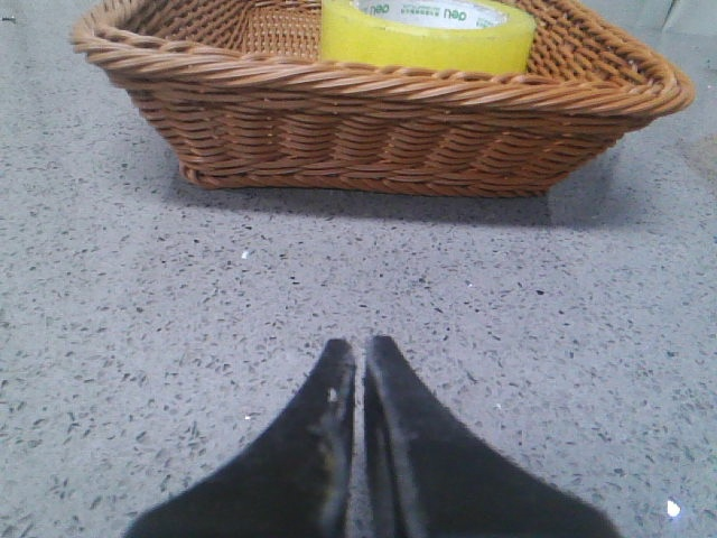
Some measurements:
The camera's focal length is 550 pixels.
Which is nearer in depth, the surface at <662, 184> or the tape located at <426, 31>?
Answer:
the tape located at <426, 31>
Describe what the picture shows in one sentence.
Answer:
A brown wicker basket holding a large yellow roll of tape sits on a grey speckled surface, with the blurry dark jaws of a gripper in the foreground.
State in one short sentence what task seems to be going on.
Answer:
The gripper may be about to take the roll of tape out of the basket, or may have just put it in, but a single picture doesn't make this certain.
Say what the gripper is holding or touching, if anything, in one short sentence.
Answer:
The gripper isn't holding anything; its dark jaws are over the bare speckled surface.
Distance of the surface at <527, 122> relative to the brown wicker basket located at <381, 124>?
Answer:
~55 mm
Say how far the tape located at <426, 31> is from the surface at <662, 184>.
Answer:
~152 mm
